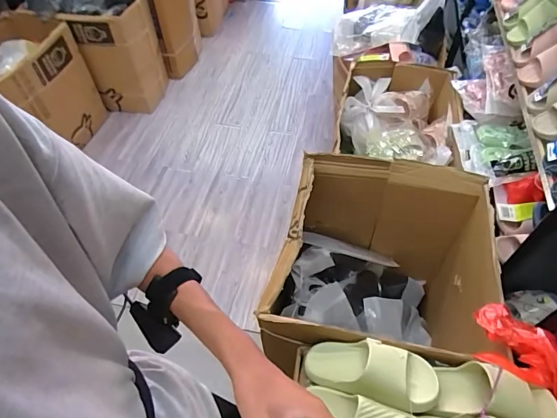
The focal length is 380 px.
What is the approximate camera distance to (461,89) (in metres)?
1.395

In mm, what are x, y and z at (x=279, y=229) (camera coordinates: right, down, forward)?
(4, 105, 1988)

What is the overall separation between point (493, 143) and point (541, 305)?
544 millimetres

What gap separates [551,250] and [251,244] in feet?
4.373

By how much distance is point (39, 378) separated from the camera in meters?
0.259

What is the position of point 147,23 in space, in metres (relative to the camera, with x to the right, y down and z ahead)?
(-0.801, -1.131, 2.345)

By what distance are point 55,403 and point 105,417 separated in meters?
0.070

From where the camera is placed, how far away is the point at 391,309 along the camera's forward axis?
4.096 feet

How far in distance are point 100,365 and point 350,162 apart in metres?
0.842

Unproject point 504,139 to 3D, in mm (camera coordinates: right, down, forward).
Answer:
(717, -221, 1220)

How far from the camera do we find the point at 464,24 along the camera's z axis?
1.659 meters

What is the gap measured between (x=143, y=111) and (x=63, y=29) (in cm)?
68.2

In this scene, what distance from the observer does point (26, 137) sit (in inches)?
10.55

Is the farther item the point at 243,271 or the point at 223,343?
the point at 243,271

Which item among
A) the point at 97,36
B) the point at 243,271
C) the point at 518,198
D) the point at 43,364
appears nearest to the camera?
the point at 43,364

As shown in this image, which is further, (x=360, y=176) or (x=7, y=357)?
(x=360, y=176)

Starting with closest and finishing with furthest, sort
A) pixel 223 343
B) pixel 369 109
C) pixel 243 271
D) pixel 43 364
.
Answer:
pixel 43 364, pixel 223 343, pixel 369 109, pixel 243 271

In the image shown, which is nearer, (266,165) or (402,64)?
(402,64)

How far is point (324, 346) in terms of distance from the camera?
76.3 centimetres

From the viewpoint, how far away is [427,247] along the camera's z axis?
122.9 centimetres

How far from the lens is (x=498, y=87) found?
1217 mm

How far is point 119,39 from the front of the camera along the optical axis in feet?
7.085

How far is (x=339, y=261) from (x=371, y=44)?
1.156 m
